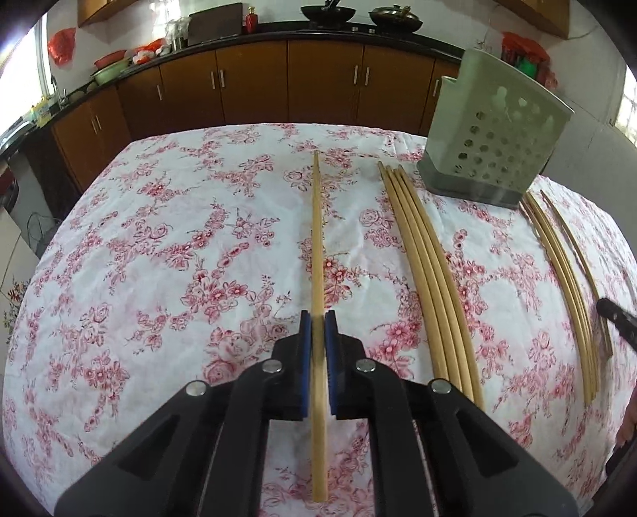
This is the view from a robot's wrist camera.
Q: How much farther than the surface at 302,373 is the floral cloth at 159,259 from the camera in cm? Answer in JSON.
A: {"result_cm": 7.9}
Q: I need to know which of the surface at 389,154 and the surface at 378,290 is farther from the camera. Answer in JSON.
A: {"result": "surface at 389,154"}
Q: Depth to the surface at 319,344, please. (Unit: cm) Answer in JSON.
A: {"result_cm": 11.4}
Q: which one is more distant the surface at 170,129 or the surface at 179,279
Answer in JSON.
A: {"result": "surface at 170,129"}
